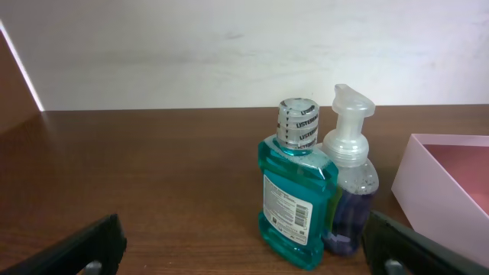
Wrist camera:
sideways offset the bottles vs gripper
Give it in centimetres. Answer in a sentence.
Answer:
Laterally, the bottles lies away from the gripper tips by 4.4 cm right.
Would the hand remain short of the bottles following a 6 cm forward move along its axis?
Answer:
yep
